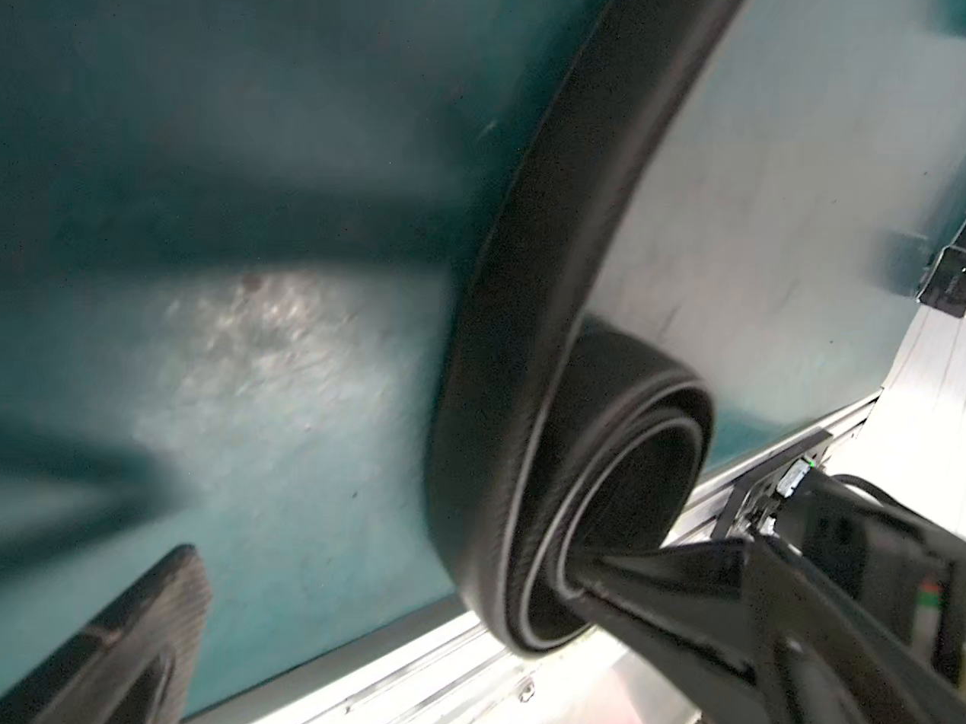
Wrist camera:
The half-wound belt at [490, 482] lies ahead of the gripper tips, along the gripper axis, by 3.1 cm.
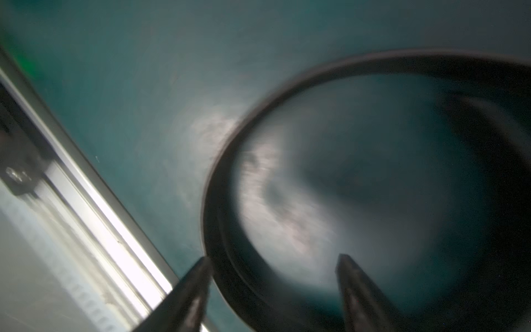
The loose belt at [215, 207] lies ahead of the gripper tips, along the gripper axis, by 5.7 cm.
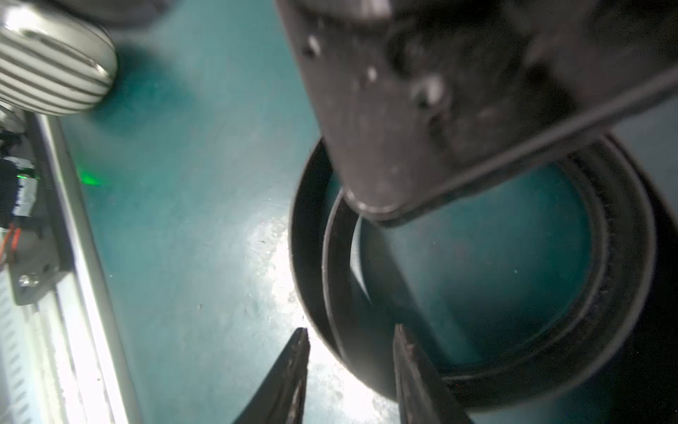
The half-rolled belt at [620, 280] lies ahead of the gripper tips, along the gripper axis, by 2.1 cm.
